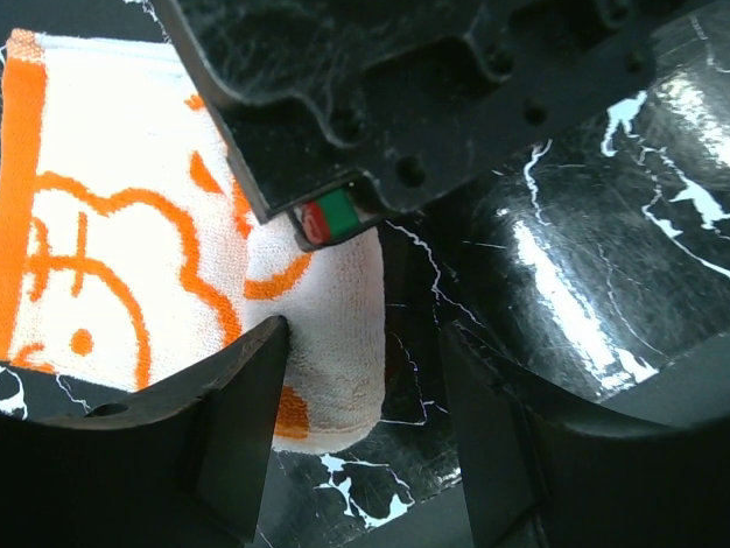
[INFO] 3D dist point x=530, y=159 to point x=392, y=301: 7 cm
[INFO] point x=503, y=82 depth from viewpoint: 5 cm
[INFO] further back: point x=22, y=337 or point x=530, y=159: point x=22, y=337
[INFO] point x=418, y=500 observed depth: 17 cm
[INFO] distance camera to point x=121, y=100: 17 cm
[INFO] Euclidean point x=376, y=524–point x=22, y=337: 16 cm
